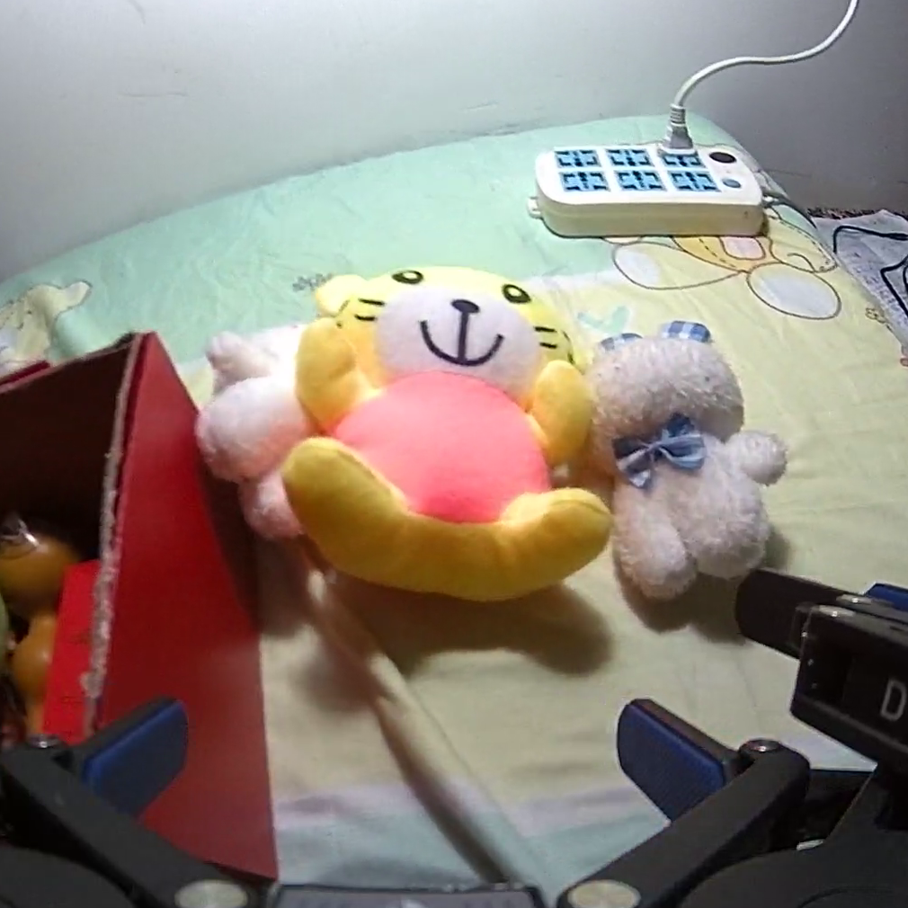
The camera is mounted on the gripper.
Moving sideways, through which edge could the red packet seen at column 72, row 654 leave the frame only after the longer trip: right or left?
[A] right
[B] left
[A] right
Suppose the image is rotated 180 degrees. Which of the orange gourd toy or the white power strip would end up nearer the bottom edge?
[A] the white power strip
[B] the orange gourd toy
[A] the white power strip
Using a depth slice that isolates whichever of the white power strip and the red packet seen at column 72, row 654 is nearer, would the slice exclude the red packet seen at column 72, row 654?
[A] yes
[B] no
[B] no
Suppose the pale pink plush is rotated so it points at the orange gourd toy. Does it then point left or right in the camera's view?
[A] right
[B] left
[B] left
Suppose you skip the pale pink plush except when it is farther from the camera than the white power strip. Do you skip the pale pink plush?
[A] no
[B] yes
[B] yes
Scanning this photo from top to bottom, which do you reach first, the blue bow or the white power strip?
[A] the blue bow
[B] the white power strip
[B] the white power strip
